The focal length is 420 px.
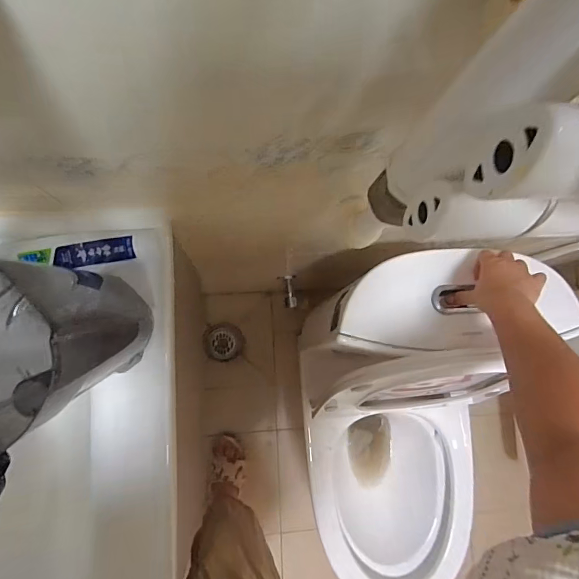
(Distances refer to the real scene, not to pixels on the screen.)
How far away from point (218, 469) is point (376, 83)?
45.91 inches

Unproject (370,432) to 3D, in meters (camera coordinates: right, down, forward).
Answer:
(0.212, 0.373, 1.089)

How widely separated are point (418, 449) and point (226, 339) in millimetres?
623

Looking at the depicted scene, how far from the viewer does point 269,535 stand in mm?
1253

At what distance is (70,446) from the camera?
1.839 ft

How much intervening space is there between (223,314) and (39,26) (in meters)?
1.114

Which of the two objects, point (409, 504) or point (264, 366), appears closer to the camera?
point (409, 504)

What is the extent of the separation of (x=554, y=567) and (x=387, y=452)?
36.15 inches

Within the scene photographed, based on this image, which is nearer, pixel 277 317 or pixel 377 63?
pixel 377 63

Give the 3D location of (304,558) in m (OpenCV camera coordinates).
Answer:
(0.044, 0.781, 1.210)

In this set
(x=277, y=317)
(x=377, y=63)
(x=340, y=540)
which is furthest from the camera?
(x=277, y=317)

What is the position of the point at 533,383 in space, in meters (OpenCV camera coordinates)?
(0.211, 0.081, 0.361)

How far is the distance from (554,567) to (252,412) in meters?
1.131

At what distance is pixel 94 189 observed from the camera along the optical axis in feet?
1.340

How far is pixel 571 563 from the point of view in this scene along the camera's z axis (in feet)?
0.713

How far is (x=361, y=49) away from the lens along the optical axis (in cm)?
22.0

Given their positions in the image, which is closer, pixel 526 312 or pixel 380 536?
pixel 526 312

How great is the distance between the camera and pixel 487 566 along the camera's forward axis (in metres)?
0.249

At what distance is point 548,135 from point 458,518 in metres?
1.018

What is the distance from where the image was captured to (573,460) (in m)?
0.293

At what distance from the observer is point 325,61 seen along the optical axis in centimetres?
23.2

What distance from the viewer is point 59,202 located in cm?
42.6

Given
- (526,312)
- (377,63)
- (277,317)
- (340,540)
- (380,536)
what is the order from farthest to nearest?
1. (277,317)
2. (380,536)
3. (340,540)
4. (526,312)
5. (377,63)
